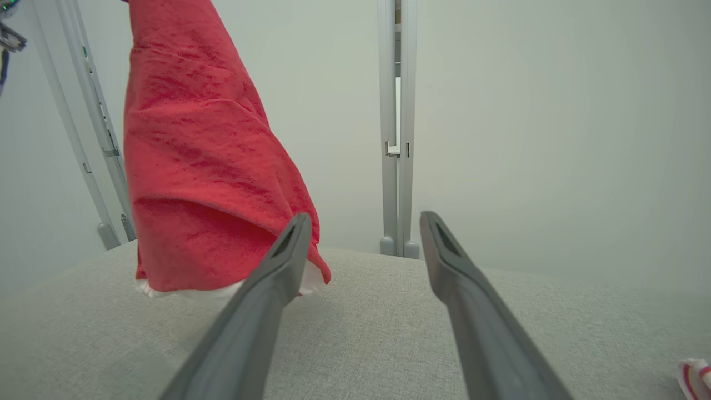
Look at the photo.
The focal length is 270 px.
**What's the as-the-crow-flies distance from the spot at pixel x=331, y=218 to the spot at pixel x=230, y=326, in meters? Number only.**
0.752

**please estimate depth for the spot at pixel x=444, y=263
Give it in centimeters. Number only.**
8.3

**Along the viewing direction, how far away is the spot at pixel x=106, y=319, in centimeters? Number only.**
32.4

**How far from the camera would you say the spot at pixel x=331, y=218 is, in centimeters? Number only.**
81.5

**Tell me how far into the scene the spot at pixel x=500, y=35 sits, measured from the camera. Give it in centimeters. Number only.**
53.0

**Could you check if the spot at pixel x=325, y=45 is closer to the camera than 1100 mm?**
yes

